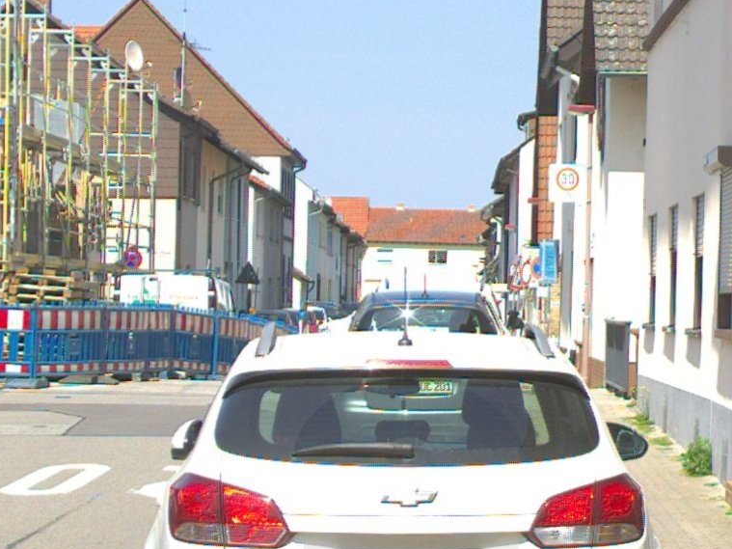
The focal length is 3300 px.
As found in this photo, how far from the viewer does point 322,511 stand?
10544mm

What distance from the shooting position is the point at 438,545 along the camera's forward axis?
34.5ft

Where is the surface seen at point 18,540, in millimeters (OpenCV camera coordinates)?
(-2171, 1659, 20737)

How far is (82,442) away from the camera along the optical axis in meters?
32.6

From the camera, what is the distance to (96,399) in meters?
39.3

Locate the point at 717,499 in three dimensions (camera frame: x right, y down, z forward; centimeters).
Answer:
(274, 175, 2571)

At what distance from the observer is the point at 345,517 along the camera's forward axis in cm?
1049

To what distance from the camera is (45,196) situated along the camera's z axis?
1984 inches

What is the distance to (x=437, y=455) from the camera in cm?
1054

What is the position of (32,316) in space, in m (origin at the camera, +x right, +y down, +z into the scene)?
(-4.31, 0.55, 42.88)

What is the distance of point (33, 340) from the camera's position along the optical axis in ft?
141

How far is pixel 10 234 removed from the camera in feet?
161
